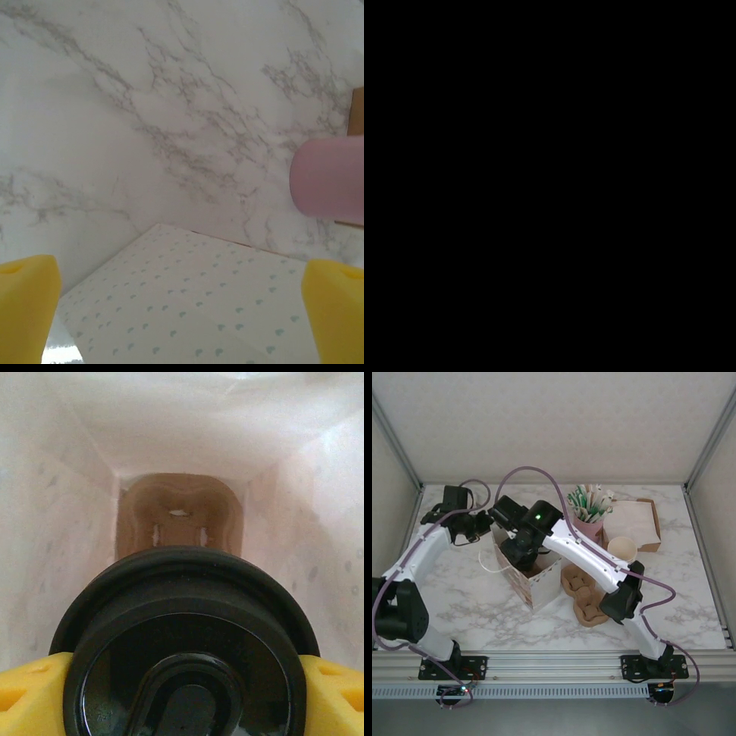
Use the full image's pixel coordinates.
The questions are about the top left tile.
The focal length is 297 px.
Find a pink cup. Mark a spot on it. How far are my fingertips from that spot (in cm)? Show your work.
Where the fingertips would meet: at (182, 273), depth ≈ 9.5 cm
Pink cup: at (362, 186), depth ≈ 30.2 cm
Forward = object depth − fingertip depth = 30.2 − 9.5 = 20.7 cm
Right of the fingertips ≈ 18.8 cm
Down from the fingertips ≈ -2.5 cm
Straight-line distance = √(forward² + right² + down²) = √(20.7² + 18.8² + (-2.5)²) = 28.1 cm
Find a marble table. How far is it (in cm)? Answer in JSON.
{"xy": [89, 113], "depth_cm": 24.0}
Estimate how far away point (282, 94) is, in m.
0.358
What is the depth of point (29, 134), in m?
0.218
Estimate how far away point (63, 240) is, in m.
0.234
